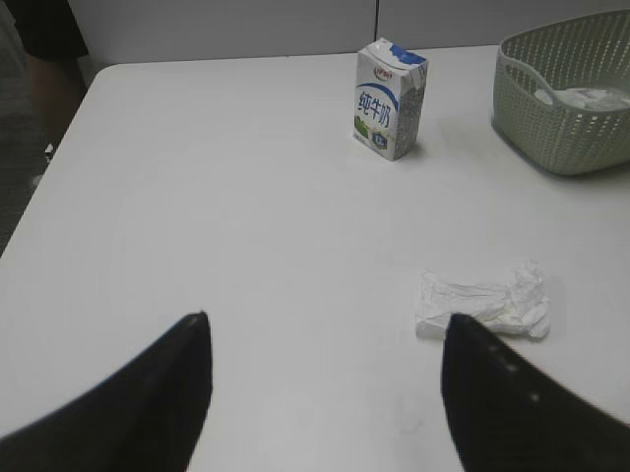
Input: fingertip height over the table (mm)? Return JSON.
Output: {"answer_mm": 238}
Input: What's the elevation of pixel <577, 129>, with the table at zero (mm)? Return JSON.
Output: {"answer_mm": 72}
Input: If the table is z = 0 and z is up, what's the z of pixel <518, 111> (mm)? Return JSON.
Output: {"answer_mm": 53}
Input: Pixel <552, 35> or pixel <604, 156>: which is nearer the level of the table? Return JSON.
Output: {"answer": "pixel <604, 156>"}
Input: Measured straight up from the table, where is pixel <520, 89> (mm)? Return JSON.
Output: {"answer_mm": 77}
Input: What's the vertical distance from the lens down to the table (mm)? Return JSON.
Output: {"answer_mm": 349}
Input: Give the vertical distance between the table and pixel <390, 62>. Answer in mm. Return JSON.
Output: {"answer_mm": 104}
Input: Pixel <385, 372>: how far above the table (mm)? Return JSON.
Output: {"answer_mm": 0}
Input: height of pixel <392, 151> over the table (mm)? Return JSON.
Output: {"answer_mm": 16}
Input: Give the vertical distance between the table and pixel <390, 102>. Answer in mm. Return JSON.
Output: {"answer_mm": 71}
